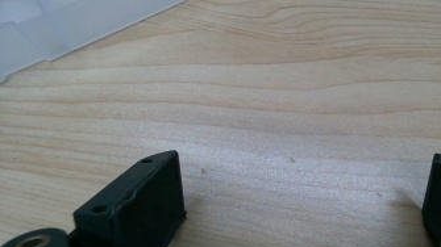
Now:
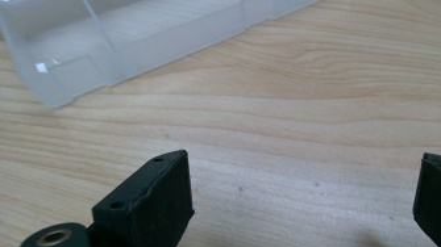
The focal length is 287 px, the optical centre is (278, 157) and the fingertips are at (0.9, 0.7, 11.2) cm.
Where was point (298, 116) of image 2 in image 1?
[270, 83]
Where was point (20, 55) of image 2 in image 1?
out of view
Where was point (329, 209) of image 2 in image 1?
[307, 188]
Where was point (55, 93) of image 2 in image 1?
out of view
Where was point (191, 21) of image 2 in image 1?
out of view
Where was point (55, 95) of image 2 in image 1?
out of view
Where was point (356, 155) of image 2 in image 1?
[337, 125]
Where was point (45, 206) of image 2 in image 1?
out of view
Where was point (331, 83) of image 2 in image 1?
[308, 43]
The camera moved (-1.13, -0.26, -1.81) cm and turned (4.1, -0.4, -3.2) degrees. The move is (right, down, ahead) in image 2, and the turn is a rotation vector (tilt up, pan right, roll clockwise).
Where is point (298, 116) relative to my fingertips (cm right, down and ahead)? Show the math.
Same point in image 1: (270, 83)
Lens distortion: small
Corrected for the turn = (270, 83) rotated by (-4.1, 0.4, 3.2) degrees = (276, 104)
Parallax in x = 276 - 298 = -22 px
Pixels from centre = 276 - 278 = -2 px
Depth = (focal length × move right - pixels from centre × move ahead) / parallax = (287 × (-1.13) - (-2) × (-1.81)) / (-22) = (-324.31 - 3.62) / (-22) = -327.93 / (-22) = 14.9 cm
Right of the camera = (x - centre x) × depth / focal length = (298 - 278) × 14.9 / 287 = 1.0 cm
Down from the camera = (y - centre y) × depth / focal length = (116 - 157) × 14.9 / 287 = -2.1 cm
From the fingertips = (right, down, depth) - fingertips = (1.0, -2.1, 14.9) - (0.9, 0.7, 11.2) = (0.1, -2.8, 3.7) cm
Between the fingers? no
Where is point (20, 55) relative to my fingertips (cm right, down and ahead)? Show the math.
Same point in image 1: out of view, so can't triangulate
Depth ≈ 14.8 cm
Right of the camera = (x - centre x) × depth / focal length = (20 - 278) × 14.8 / 287 = -13.3 cm
Down from the camera = (y - centre y) × depth / focal length = (55 - 157) × 14.8 / 287 = -5.3 cm
From the fingertips = (right, down, depth) - fingertips = (-13.3, -5.3, 14.8) - (0.9, 0.7, 11.2) = (-14.2, -6.0, 3.6) cm
Between the fingers? no
